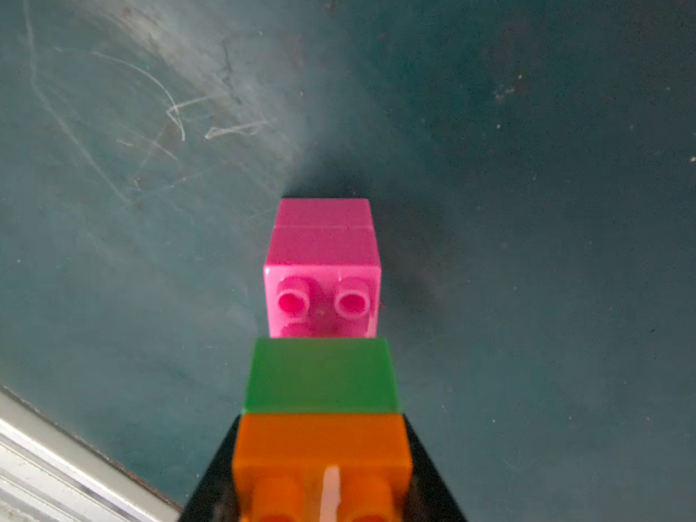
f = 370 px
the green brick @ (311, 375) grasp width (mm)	16
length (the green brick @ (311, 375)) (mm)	31
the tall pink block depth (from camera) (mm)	101
